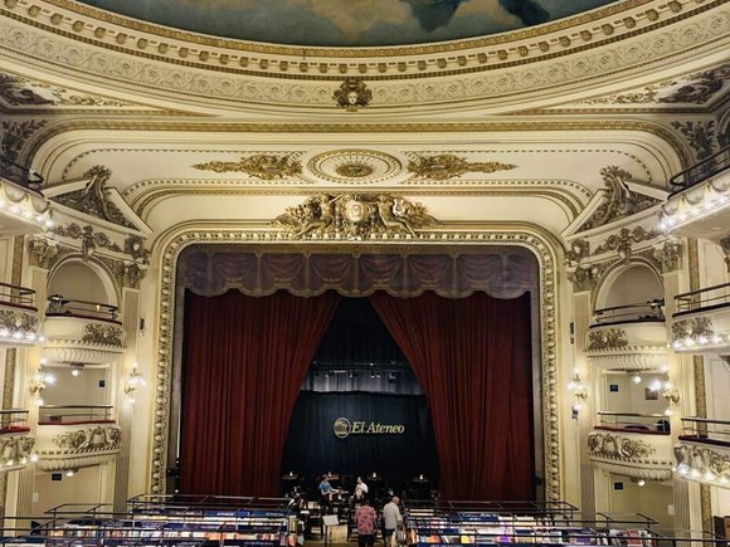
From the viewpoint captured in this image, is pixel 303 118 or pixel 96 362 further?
pixel 96 362

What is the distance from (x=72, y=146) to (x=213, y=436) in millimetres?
7432

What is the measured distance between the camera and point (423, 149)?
12.3 meters

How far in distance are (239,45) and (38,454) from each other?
779cm

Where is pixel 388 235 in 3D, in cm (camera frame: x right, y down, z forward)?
(54, -87, 1565)

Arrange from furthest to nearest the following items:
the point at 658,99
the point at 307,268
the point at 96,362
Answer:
the point at 307,268 > the point at 96,362 > the point at 658,99

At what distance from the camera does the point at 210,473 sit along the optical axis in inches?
613

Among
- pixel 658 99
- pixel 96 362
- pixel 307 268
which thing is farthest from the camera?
pixel 307 268

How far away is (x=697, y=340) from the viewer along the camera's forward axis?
10198mm

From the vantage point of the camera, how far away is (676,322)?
10.9m

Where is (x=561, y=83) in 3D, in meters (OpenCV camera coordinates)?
(2.98, -2.88, 10.38)

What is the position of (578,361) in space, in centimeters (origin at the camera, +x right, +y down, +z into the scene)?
(460, 191, 1459)

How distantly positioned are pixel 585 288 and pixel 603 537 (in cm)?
622

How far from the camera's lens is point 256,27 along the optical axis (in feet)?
35.1

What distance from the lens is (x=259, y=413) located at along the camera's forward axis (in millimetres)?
16092

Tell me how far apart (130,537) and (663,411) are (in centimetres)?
1042

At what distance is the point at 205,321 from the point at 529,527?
9076mm

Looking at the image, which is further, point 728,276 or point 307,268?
point 307,268

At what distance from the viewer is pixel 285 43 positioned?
1077 cm

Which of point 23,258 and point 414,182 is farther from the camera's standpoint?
point 414,182

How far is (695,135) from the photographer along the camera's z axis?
36.4 feet

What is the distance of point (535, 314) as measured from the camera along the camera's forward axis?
52.2 ft

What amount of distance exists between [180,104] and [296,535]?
7.38m
